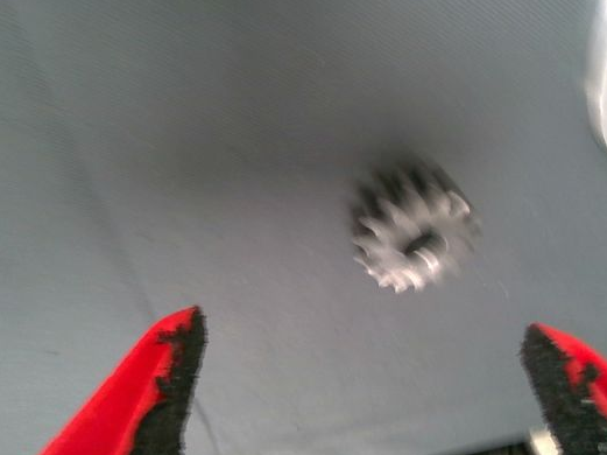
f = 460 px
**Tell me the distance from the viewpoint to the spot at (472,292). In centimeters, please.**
20.9 cm

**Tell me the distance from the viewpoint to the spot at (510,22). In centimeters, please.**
13.5 cm

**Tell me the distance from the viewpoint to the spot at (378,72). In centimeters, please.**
13.9 cm

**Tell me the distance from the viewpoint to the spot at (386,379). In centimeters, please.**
24.1 cm

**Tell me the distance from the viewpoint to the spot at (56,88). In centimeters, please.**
12.8 cm

